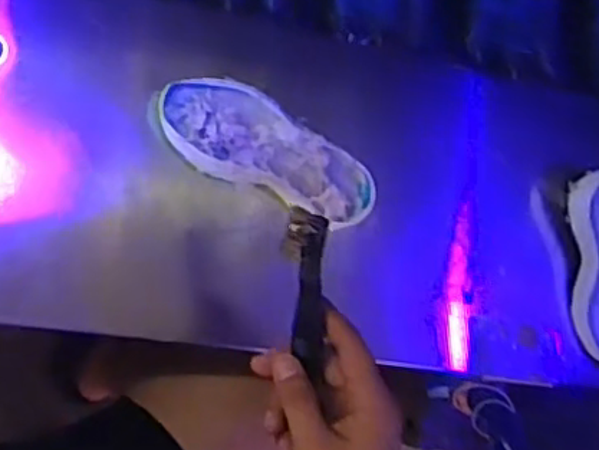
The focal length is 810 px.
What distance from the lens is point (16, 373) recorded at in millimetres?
1270

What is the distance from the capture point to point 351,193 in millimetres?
618

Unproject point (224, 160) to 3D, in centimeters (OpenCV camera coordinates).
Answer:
(-5.4, -4.7, 57.8)

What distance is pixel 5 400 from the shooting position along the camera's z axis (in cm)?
126.2

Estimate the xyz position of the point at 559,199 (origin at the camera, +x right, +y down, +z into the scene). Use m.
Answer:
(0.218, -0.026, 0.723)

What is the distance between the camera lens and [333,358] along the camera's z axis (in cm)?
52.5

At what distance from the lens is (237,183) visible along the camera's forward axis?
0.591 metres

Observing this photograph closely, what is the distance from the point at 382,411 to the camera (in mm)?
512

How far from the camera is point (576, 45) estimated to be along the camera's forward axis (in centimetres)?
79.2

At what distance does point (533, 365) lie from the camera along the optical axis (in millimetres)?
721

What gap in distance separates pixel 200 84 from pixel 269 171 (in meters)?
0.082

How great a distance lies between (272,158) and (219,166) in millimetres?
41

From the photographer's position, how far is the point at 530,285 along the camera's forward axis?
0.813m

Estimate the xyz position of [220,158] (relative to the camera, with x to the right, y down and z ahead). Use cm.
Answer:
(-5.7, -4.8, 57.7)
